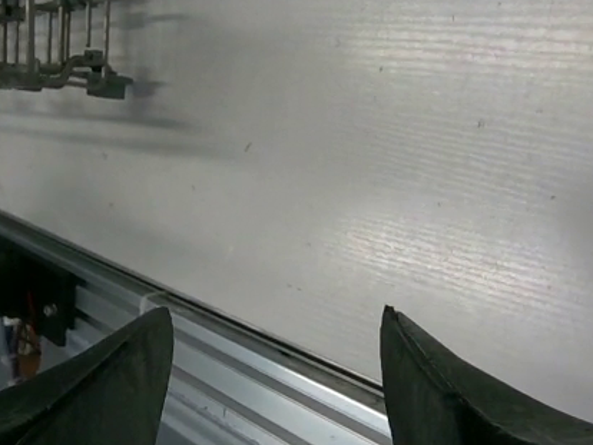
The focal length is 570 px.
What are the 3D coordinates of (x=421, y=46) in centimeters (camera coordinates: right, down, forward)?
(5.9, -8.2, 26.7)

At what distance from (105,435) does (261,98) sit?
0.267 metres

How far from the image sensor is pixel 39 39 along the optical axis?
49.6cm

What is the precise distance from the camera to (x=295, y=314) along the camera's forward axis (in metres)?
0.329

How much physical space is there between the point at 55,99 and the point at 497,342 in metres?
0.430

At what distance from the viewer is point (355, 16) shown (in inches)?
11.45

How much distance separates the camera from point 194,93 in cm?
37.8

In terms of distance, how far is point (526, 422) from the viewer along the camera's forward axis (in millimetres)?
74

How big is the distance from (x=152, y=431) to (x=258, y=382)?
231 mm

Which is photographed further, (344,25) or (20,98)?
(20,98)

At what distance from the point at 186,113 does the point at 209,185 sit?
53mm

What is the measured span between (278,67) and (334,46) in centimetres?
4.1

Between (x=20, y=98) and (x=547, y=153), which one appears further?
(x=20, y=98)

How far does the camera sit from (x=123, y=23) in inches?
16.79

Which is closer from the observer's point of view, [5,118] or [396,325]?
[396,325]

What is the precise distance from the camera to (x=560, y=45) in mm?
227

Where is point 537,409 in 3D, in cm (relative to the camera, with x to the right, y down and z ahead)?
(3.5, 2.7, 8.0)

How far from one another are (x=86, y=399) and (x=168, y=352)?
0.056 metres

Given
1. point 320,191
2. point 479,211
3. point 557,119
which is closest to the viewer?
point 557,119

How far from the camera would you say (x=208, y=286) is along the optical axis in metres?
0.379

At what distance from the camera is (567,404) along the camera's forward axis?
23.1cm

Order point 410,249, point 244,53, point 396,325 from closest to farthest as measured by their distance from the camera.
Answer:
point 396,325, point 410,249, point 244,53

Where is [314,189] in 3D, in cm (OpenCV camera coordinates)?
(1.0, -1.8, 31.5)
